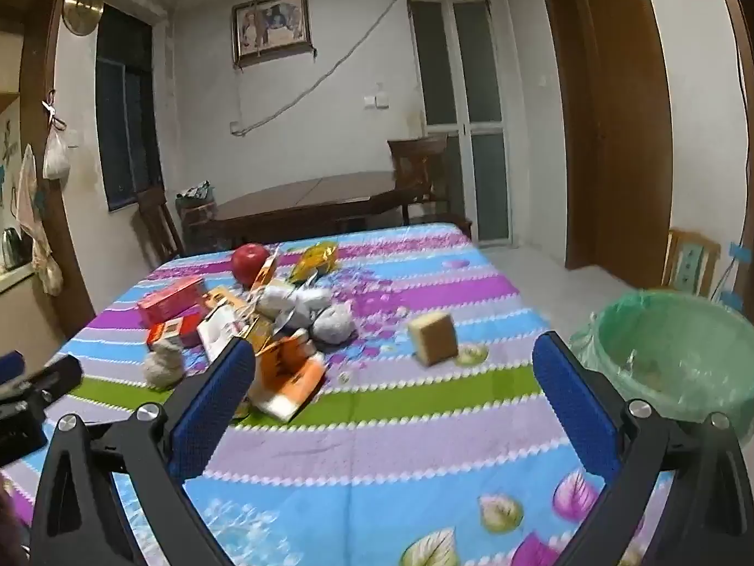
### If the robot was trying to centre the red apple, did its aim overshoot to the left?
No.

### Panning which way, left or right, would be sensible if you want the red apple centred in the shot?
Left.

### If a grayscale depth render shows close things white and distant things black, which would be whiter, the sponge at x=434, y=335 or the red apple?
The sponge.

